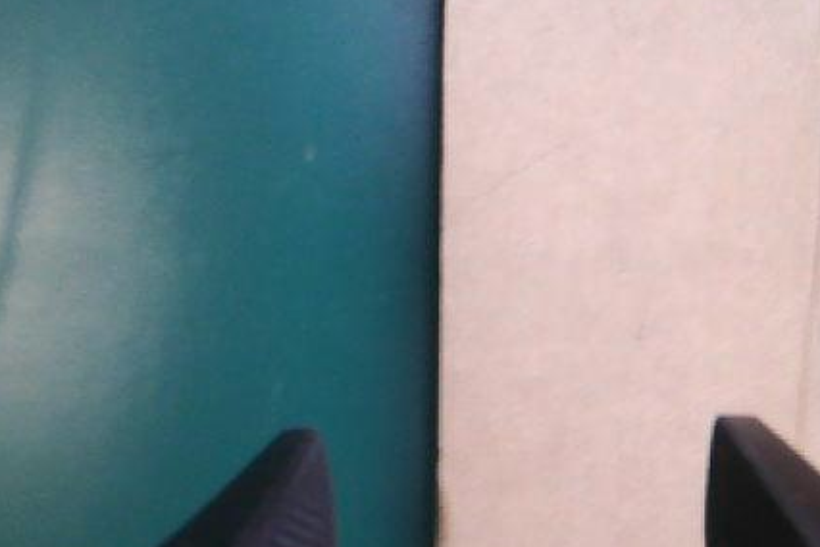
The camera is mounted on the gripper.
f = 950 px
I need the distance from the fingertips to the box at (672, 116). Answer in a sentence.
The distance separating the box at (672, 116) from the fingertips is 14.5 cm.
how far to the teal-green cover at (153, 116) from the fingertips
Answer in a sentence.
Right now, the teal-green cover at (153, 116) is 15.5 cm from the gripper tips.
